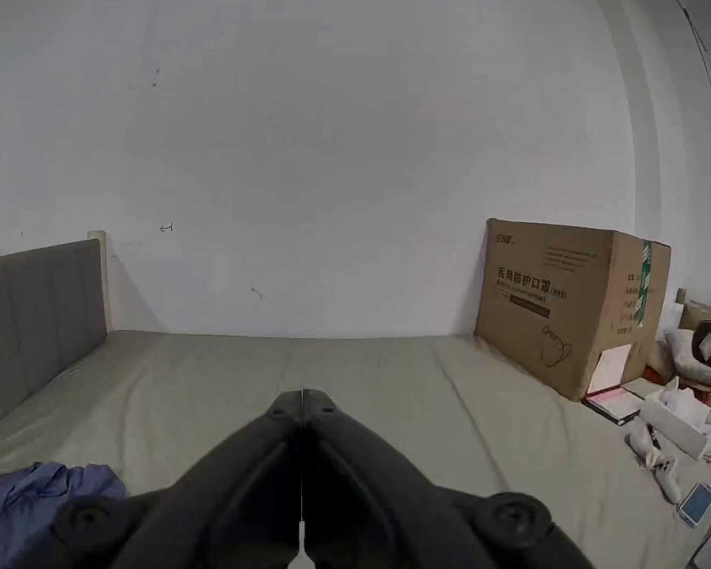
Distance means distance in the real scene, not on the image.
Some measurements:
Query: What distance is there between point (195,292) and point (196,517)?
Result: Approx. 109.0 centimeters.
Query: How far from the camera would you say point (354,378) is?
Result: Approx. 85.0 centimeters.
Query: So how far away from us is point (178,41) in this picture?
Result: Approx. 76.0 centimeters.
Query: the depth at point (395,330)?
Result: Approx. 121.5 centimeters.
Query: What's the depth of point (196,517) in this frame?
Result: Approx. 4.5 centimeters.
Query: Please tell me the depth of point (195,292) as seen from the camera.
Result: Approx. 99.3 centimeters.
